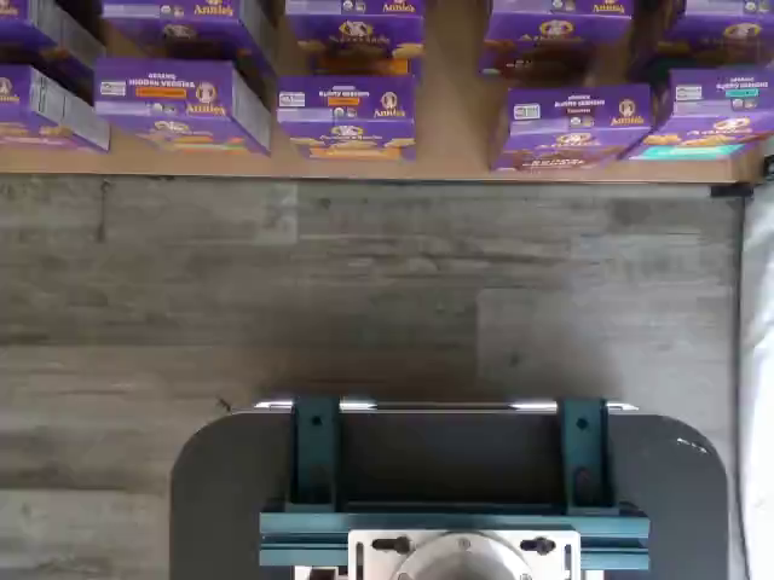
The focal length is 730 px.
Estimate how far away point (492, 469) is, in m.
0.661
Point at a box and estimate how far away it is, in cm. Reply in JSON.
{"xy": [186, 105], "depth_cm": 72.8}
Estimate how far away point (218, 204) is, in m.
0.993
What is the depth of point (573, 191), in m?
0.974
